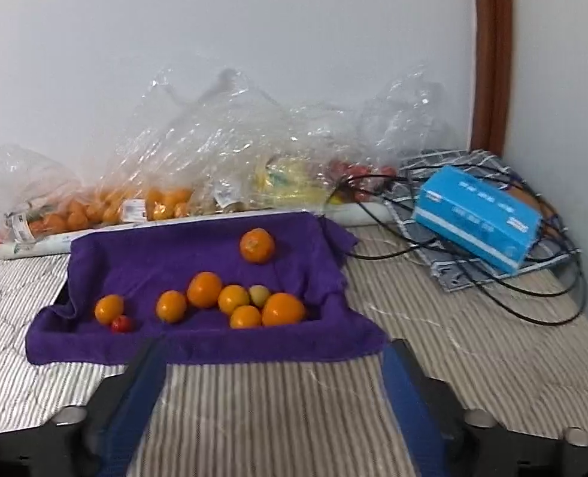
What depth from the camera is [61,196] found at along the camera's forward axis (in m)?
0.574

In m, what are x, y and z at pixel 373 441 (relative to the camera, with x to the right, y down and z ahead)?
(0.068, 0.166, 0.267)

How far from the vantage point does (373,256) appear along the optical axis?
0.473 metres

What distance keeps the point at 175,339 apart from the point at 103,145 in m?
0.430

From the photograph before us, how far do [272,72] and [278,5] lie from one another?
116 mm

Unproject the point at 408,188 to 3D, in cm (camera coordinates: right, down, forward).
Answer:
(17.1, -7.5, 53.0)

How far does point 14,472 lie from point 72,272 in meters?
0.429

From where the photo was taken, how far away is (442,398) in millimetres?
82

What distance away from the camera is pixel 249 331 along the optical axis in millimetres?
332

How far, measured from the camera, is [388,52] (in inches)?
22.28

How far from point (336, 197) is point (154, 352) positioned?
44.2 cm

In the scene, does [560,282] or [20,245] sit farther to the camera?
[20,245]

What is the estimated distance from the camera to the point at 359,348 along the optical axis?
34.1cm

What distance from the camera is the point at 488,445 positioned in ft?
0.213

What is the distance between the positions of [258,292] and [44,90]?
1.727ft

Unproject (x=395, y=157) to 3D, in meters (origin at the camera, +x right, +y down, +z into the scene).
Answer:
(0.165, -0.131, 0.576)

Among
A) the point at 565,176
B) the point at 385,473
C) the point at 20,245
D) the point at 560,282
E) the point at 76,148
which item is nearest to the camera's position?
the point at 385,473

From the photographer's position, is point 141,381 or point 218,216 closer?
point 141,381

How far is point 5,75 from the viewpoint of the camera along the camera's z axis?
0.471 metres

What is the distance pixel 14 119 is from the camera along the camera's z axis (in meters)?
0.521

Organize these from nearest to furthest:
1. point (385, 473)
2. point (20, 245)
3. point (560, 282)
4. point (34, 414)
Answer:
point (385, 473)
point (34, 414)
point (560, 282)
point (20, 245)

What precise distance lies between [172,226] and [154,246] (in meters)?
0.038

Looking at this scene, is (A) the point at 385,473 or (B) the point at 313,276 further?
(B) the point at 313,276
